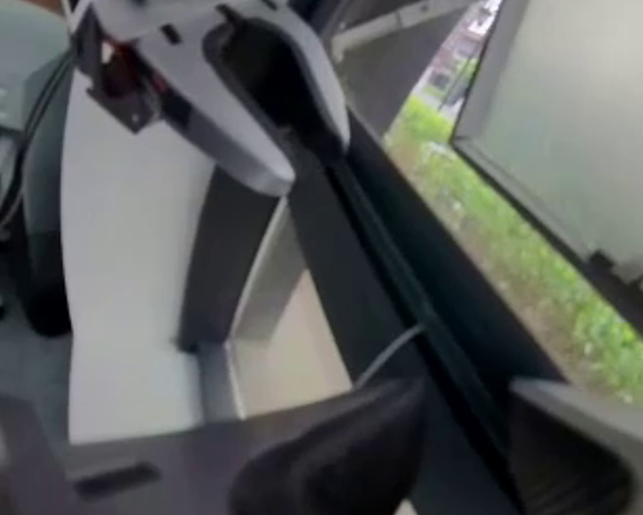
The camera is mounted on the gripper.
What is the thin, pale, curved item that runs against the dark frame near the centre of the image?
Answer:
A cord or cable
does the camera sit more than 40 centimetres from the bar located at [388, 250]
True or false?
Answer:
False
Farther one, the spot at [616, 9] or the spot at [516, 191]?
Answer:
The spot at [516, 191]
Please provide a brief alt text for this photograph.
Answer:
Tilted view of gripper by a window
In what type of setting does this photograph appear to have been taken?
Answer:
Indoors, beside a window
Relative to the camera, is the spot at [518, 453] farther off than the spot at [621, 256]? True or false?
Answer:
False
depth check: the spot at [189, 214] vs the spot at [273, 168], which is farther
Answer:
The spot at [189, 214]
